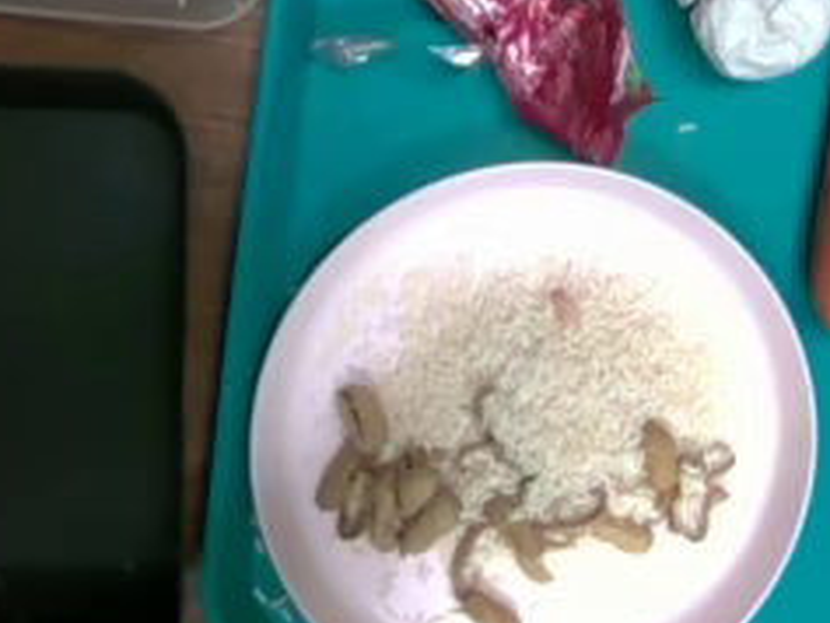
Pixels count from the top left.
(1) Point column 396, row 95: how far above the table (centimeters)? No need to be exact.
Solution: ~0 centimeters.
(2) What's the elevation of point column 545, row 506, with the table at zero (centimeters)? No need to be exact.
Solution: ~2 centimeters.
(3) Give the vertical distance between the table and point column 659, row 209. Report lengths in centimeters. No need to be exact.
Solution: ~2 centimeters.
